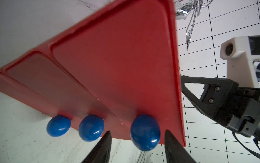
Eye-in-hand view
- Determine the physical width of the uppermost blue knob near 145,127. Measure in cm.
= 2.8
- How far is the uppermost blue knob near 145,127 from where the picture was taken, in cm?
= 8.3
